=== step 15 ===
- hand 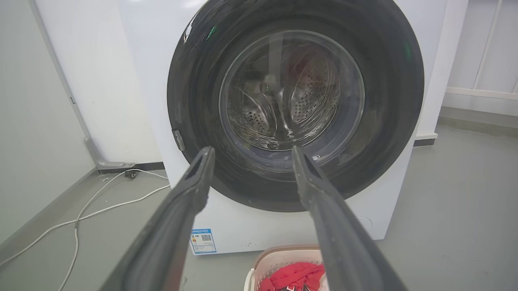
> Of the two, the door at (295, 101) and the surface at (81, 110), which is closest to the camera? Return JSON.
{"result": "door at (295, 101)"}
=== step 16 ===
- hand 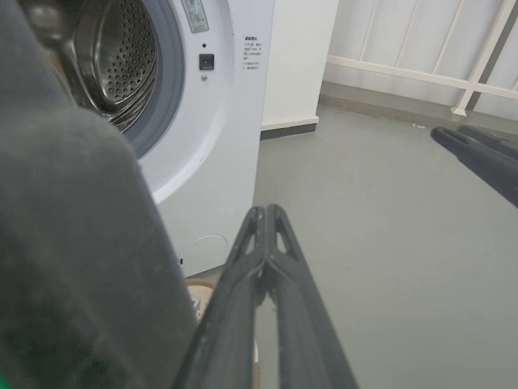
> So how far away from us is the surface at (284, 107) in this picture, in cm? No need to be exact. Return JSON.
{"result_cm": 128}
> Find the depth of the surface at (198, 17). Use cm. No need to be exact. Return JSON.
{"result_cm": 41}
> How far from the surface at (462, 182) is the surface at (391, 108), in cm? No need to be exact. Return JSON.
{"result_cm": 64}
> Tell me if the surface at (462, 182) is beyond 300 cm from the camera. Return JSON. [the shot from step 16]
{"result": false}
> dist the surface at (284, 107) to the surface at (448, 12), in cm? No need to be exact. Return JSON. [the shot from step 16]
{"result_cm": 96}
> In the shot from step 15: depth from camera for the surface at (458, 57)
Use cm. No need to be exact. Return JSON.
{"result_cm": 124}
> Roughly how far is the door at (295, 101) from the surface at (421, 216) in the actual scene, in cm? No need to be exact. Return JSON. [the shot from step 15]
{"result_cm": 70}
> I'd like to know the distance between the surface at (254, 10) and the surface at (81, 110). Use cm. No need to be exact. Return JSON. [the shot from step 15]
{"result_cm": 115}
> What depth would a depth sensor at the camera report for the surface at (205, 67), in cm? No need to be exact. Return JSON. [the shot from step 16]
{"result_cm": 46}
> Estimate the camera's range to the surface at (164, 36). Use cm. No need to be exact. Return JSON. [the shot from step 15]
{"result_cm": 36}
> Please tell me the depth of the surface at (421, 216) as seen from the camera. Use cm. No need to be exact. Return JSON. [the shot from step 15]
{"result_cm": 73}
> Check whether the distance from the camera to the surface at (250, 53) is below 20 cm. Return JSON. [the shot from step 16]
{"result": false}
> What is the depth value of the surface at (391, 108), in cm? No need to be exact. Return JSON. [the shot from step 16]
{"result_cm": 164}
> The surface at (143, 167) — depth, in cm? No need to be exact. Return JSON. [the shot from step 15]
{"result_cm": 118}
